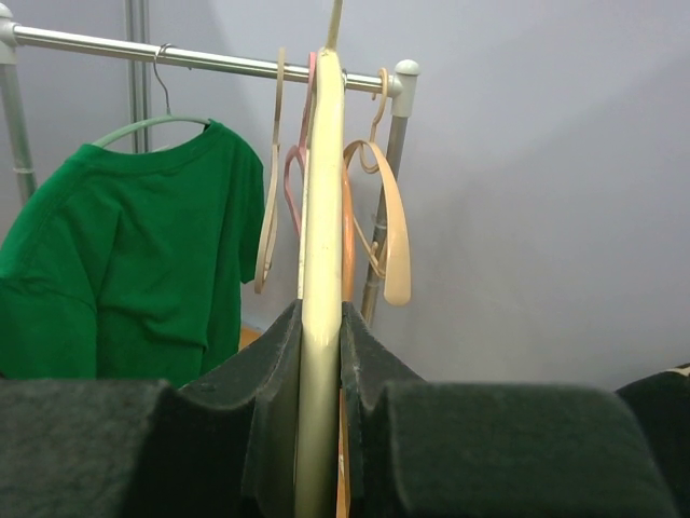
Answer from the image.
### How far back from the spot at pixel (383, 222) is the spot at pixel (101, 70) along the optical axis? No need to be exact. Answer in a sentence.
From the camera, the spot at pixel (101, 70) is more distant than the spot at pixel (383, 222) by 226 millimetres.

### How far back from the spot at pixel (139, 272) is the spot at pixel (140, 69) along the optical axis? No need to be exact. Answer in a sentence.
From the camera, the spot at pixel (140, 69) is more distant than the spot at pixel (139, 272) by 345 millimetres.

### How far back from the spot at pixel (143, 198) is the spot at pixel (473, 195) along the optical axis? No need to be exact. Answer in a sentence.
From the camera, the spot at pixel (473, 195) is more distant than the spot at pixel (143, 198) by 178 millimetres.

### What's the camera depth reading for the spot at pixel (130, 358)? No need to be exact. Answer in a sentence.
The camera sees the spot at pixel (130, 358) at a depth of 557 millimetres.

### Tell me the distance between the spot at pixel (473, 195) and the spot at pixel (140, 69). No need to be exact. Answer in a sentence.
The real-world distance between the spot at pixel (473, 195) and the spot at pixel (140, 69) is approximately 723 millimetres.

